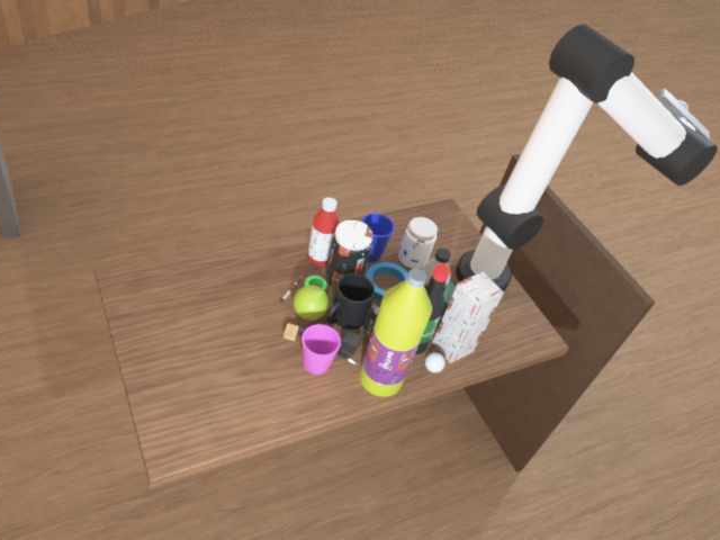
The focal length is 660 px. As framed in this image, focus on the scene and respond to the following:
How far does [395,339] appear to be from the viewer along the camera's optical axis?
1164mm

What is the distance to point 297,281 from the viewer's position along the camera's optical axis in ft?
4.761

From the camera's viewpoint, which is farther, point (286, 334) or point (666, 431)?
point (666, 431)

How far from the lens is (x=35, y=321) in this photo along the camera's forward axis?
2.088 m

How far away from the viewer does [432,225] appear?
59.12 inches

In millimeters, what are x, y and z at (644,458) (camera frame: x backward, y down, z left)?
(-2159, 600, -902)

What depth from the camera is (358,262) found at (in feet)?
4.583

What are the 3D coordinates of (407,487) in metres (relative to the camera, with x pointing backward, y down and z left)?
(-1.941, 0.638, -0.139)

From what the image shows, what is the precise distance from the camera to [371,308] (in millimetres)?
1348

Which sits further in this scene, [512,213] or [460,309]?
[512,213]

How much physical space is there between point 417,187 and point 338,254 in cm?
156.7

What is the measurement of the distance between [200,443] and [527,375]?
104.8 cm

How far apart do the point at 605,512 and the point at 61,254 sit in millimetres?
1977

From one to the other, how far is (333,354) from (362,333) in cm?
15.1

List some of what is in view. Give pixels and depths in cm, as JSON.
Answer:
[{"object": "box", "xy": [467, 316], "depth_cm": 128.3}, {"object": "jar", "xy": [349, 251], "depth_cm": 137.1}, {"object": "block", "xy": [350, 342], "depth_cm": 133.4}, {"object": "cup", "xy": [379, 228], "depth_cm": 153.7}]

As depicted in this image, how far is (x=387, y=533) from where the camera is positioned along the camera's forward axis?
183.8cm

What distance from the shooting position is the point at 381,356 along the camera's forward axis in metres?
1.211

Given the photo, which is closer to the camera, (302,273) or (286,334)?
(286,334)
